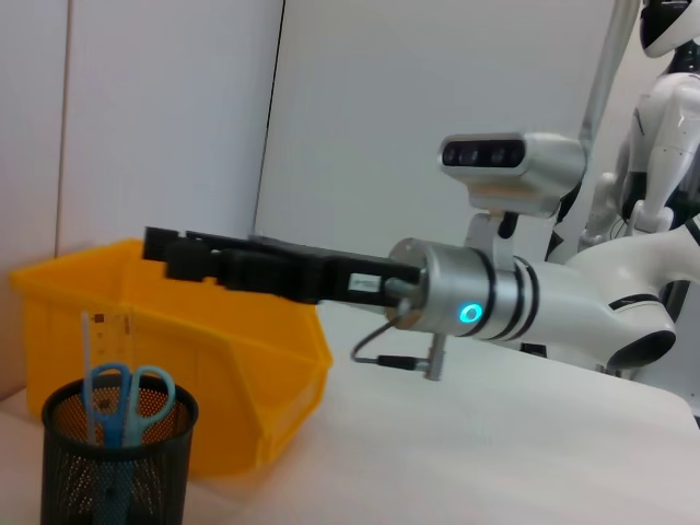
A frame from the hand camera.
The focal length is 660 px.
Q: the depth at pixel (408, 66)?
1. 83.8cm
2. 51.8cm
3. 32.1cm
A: 1.
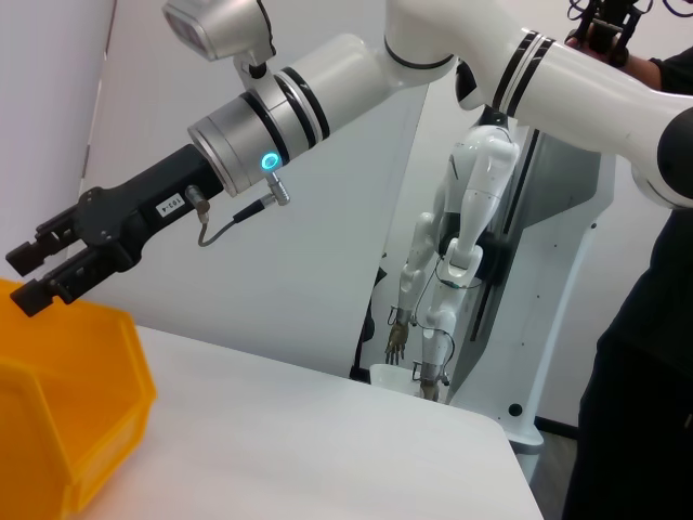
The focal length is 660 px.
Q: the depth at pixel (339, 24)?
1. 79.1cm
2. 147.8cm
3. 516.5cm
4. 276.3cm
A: 1.
